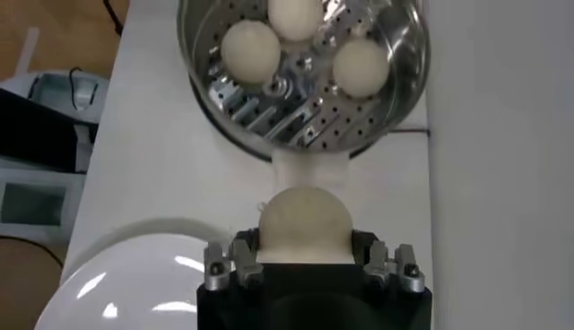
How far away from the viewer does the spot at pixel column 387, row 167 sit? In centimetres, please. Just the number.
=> 54.7
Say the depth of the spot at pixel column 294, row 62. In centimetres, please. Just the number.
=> 40.4
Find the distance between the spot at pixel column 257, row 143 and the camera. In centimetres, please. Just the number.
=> 31.9
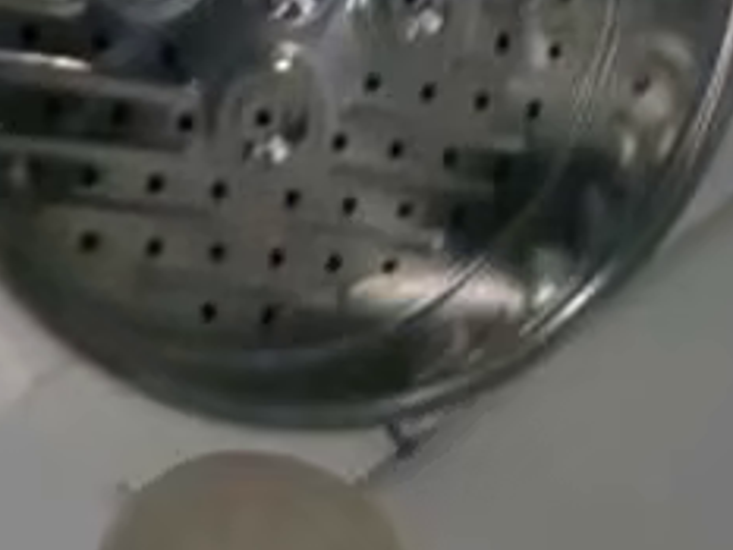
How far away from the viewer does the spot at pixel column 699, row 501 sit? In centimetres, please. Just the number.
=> 61.7
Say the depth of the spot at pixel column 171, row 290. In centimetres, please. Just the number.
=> 38.7
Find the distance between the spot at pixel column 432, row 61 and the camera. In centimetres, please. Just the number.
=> 41.4
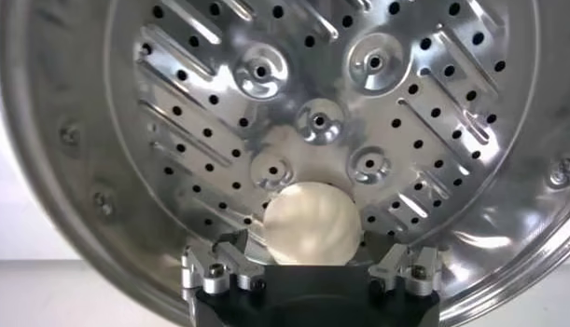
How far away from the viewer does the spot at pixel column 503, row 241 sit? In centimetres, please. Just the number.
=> 19.8
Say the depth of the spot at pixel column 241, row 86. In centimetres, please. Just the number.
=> 20.1
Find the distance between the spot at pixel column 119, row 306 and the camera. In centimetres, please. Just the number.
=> 42.9
